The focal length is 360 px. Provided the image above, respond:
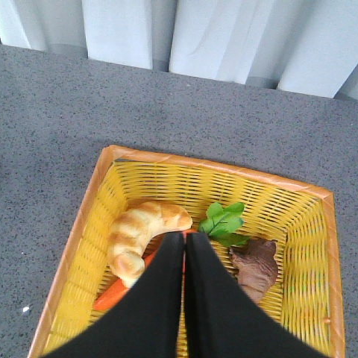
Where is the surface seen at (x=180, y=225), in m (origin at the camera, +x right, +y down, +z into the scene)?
(0.001, 0.056, 0.437)

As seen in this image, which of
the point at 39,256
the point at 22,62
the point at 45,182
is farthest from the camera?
the point at 22,62

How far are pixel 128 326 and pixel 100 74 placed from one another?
55.4cm

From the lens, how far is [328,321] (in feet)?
1.21

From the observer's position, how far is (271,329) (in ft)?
0.20

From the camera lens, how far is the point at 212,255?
95mm

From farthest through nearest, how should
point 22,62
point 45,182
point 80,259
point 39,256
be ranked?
1. point 22,62
2. point 45,182
3. point 39,256
4. point 80,259

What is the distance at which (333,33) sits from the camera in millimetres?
488

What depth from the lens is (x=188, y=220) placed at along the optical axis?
0.44 metres

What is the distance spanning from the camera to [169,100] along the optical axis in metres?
0.57

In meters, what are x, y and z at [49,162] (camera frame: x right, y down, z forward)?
(-0.173, -0.023, 0.496)

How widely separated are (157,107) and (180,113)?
0.04m

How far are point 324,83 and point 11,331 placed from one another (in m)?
0.55

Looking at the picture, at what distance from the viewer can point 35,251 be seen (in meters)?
0.44

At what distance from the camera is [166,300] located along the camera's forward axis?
2.98 inches

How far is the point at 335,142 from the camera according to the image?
566 mm

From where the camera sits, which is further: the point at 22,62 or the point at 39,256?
the point at 22,62

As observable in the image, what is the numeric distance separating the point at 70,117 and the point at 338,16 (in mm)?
387

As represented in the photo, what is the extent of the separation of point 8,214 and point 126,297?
16.83 inches

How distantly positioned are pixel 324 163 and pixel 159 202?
26.5cm

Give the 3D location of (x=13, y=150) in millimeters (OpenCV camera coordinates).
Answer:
(-221, -39, 499)

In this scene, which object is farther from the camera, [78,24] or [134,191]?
[78,24]

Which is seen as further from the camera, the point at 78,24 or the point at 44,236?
the point at 78,24
